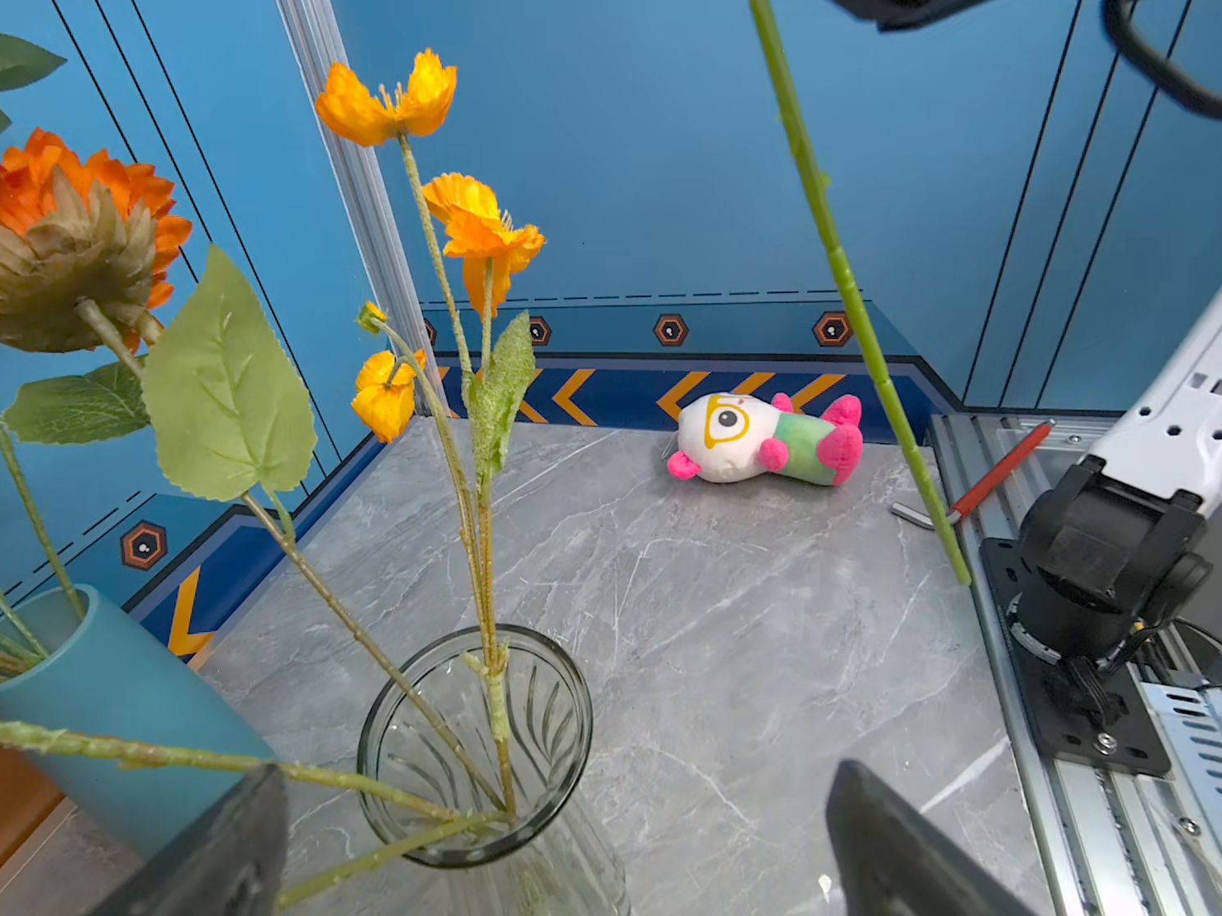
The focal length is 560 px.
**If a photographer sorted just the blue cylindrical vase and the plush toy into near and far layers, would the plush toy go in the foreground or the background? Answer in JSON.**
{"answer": "the background"}

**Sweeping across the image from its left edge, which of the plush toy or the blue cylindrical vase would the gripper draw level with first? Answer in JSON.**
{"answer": "the blue cylindrical vase"}

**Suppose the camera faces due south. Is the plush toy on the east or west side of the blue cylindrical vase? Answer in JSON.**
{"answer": "west"}

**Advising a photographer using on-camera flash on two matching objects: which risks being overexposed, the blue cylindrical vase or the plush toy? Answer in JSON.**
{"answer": "the blue cylindrical vase"}

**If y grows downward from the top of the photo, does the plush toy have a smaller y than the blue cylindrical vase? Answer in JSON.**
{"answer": "yes"}

